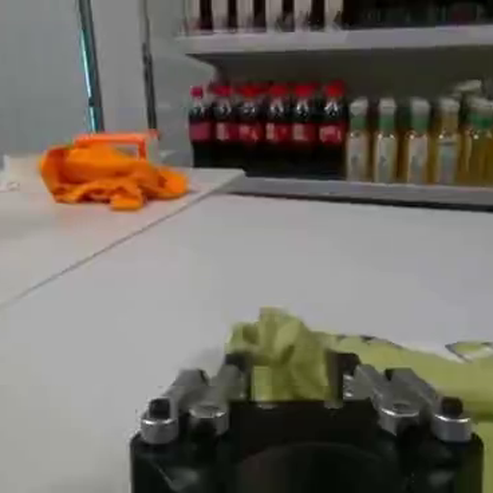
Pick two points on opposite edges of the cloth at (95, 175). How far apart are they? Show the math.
True size ≈ 23.9 cm
Opposite edges: (40, 168), (186, 187)
Apparent size = sqrt((186 - 40)^2 + (187 - 168)^2) = 147 px
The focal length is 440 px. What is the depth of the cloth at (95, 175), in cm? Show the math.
Depth = focal length * true size / apparent size = 440 * 23.9 / 147 = 71.5 cm
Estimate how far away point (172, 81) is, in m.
1.629
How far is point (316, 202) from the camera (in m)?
0.675
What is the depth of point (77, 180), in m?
0.747
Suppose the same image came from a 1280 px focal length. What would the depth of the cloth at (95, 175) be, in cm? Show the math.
Depth = focal length * true size / apparent size = 1280 * 23.9 / 147 = 208.1 cm
